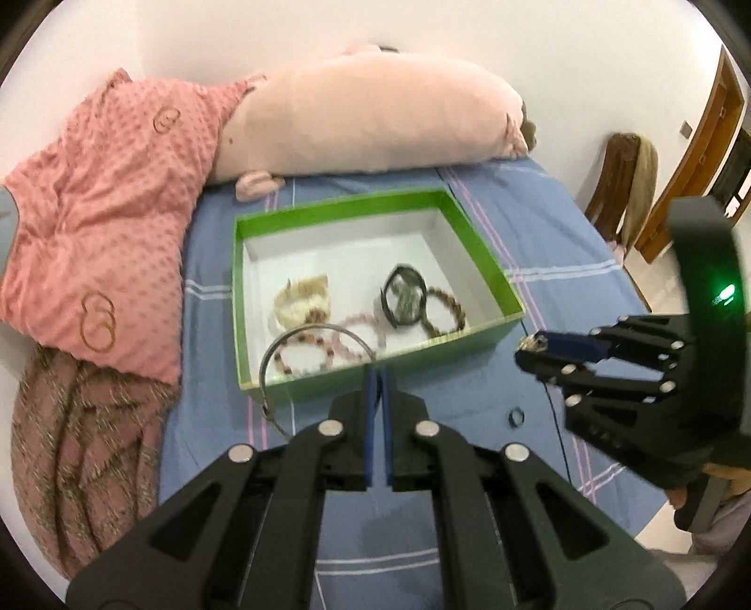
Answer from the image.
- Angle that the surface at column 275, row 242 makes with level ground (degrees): 86
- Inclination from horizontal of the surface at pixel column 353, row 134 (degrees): 62
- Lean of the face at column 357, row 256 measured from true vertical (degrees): 88
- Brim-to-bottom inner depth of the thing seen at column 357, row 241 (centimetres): 7.0
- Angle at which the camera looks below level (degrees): 58
